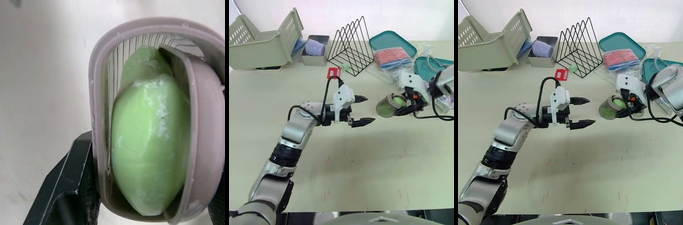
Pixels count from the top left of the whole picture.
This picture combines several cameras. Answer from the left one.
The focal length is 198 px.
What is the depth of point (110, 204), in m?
0.07
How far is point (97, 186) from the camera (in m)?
0.07
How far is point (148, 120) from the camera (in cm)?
5.5
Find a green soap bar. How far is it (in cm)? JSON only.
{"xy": [149, 146], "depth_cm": 5.5}
